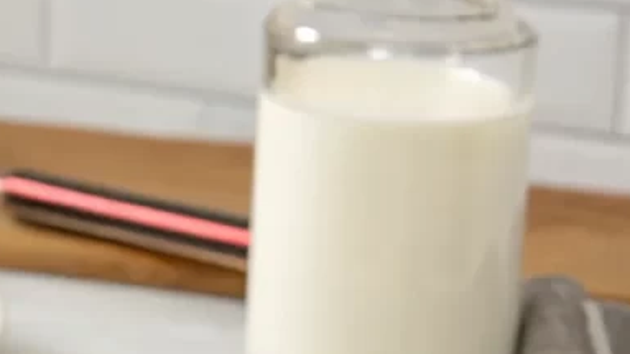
Prompt: Where along the depth axis is the red sieve handle, counting from the camera? Reply in plain English.
Response: It's about 0.866 meters away.

